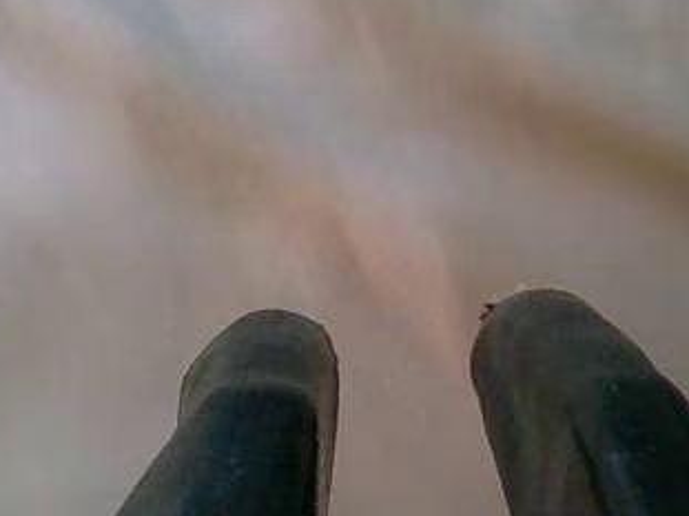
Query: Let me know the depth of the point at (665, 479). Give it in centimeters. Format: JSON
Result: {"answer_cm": 6.0}
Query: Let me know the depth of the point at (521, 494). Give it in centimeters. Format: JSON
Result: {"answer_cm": 7.9}
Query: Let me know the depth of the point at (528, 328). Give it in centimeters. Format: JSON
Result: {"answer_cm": 8.6}
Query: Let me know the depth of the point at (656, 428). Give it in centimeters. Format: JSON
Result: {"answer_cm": 6.4}
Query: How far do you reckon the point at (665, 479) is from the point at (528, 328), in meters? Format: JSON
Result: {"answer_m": 0.027}
